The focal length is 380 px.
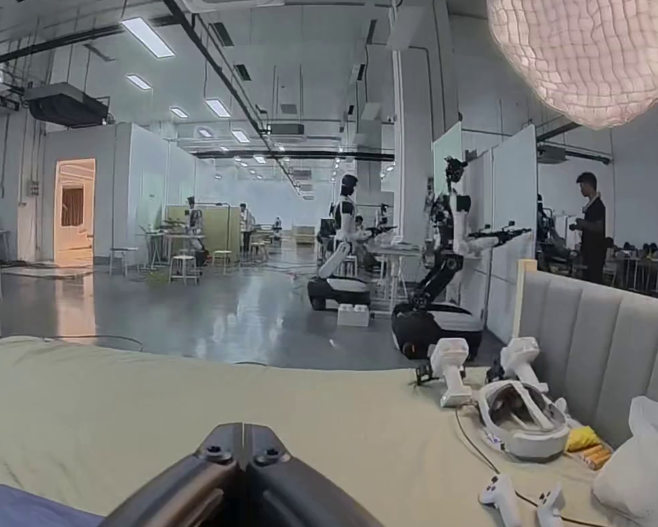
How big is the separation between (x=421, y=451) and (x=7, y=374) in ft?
3.829

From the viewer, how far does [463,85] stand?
6945 millimetres

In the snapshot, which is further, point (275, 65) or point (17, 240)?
point (275, 65)

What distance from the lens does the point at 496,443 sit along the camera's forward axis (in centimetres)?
79.5

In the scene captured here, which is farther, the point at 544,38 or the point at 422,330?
the point at 422,330

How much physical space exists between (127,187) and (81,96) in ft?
6.643

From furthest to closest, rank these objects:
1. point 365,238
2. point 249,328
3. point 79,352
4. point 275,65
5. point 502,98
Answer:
point 275,65, point 502,98, point 365,238, point 249,328, point 79,352

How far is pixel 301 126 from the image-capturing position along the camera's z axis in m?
8.089

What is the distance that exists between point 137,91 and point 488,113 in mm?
7483

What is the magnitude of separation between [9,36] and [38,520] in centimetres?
920.2

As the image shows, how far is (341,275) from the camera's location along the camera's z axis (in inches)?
182.49

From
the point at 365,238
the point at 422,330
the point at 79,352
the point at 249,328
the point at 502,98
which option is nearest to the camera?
the point at 79,352

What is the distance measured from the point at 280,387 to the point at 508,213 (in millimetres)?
2756

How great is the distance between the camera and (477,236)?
9.192 feet

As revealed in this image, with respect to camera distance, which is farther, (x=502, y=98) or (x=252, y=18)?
(x=502, y=98)

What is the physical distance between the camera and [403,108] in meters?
6.172

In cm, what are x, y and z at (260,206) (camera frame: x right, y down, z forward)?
(-140.4, -119.6, 785.4)

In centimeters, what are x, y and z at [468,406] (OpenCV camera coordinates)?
(40.2, 39.0, 99.1)

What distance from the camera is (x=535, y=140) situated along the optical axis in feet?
8.407

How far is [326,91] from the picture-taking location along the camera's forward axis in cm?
818.1

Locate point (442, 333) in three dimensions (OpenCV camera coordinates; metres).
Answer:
(0.853, 0.506, 2.757)

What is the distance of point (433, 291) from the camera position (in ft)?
9.679

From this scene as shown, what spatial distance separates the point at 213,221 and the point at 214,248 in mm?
548
